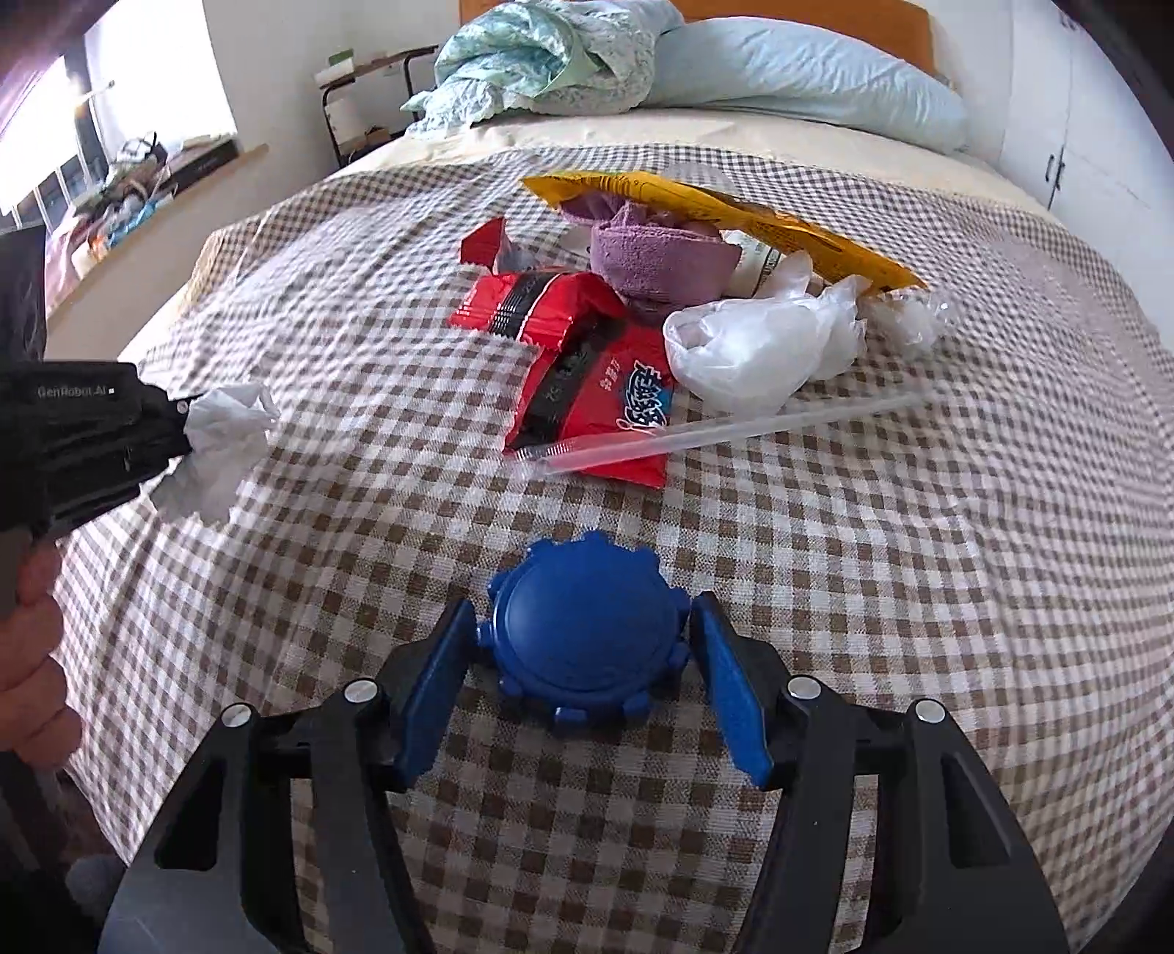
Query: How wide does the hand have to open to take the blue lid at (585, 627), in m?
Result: about 0.052 metres
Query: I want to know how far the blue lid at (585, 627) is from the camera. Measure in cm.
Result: about 10.4 centimetres
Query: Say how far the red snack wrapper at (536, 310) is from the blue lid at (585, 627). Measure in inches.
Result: about 4.6 inches
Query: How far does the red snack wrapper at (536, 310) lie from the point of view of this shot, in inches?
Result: about 6.4 inches
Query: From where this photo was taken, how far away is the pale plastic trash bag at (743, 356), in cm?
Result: about 14.9 centimetres
